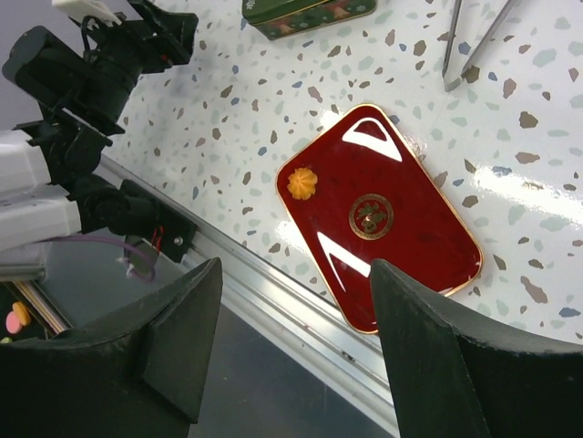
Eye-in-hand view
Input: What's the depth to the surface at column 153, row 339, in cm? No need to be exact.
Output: Maybe 8 cm.
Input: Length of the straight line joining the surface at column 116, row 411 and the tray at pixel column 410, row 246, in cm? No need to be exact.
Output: I get 38 cm.
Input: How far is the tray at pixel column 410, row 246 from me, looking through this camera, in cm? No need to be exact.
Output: It's about 41 cm away.
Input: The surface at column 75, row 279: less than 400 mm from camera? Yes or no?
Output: No.
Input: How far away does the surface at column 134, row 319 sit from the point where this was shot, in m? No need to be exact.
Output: 0.08 m.
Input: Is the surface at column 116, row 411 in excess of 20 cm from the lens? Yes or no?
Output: No.
